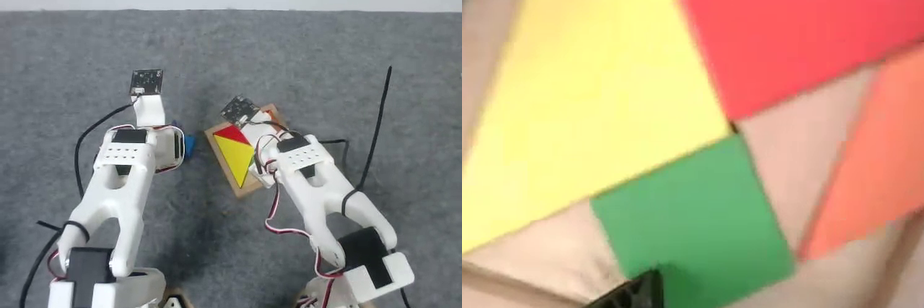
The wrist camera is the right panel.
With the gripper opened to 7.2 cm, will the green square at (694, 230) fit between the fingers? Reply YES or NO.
YES
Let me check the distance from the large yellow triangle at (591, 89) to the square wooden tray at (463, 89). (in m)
0.028
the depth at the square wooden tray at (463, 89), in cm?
12.4
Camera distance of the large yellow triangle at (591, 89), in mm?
128
